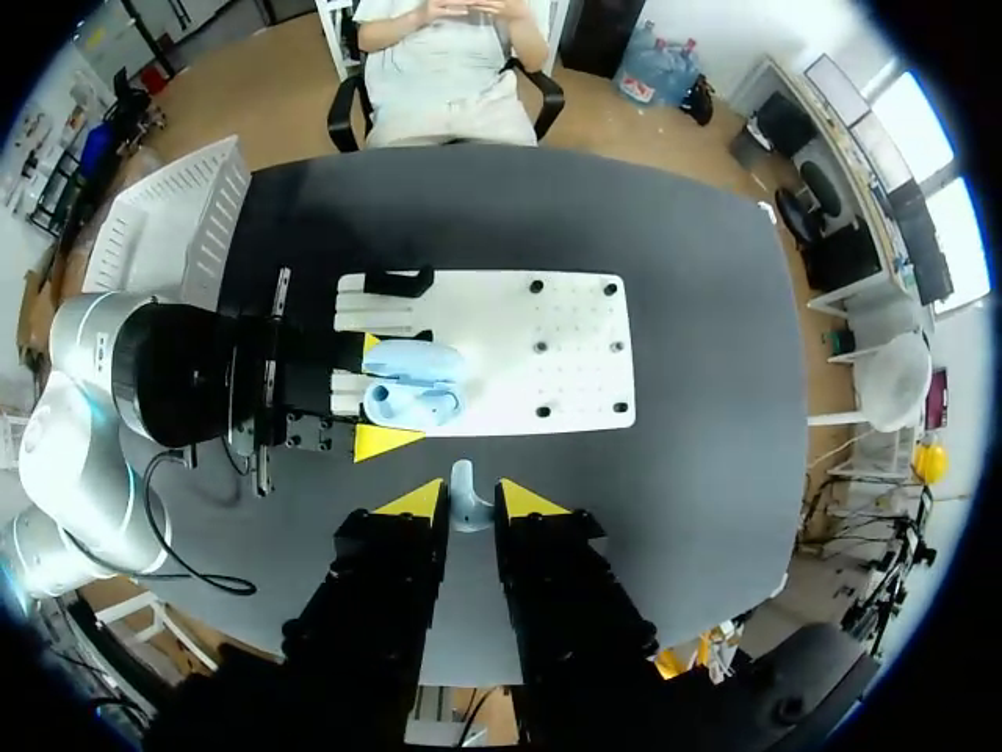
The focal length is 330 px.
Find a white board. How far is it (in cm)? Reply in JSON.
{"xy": [548, 353], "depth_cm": 31.2}
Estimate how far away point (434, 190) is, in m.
0.338
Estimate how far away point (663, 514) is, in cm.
30.3
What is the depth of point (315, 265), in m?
0.317
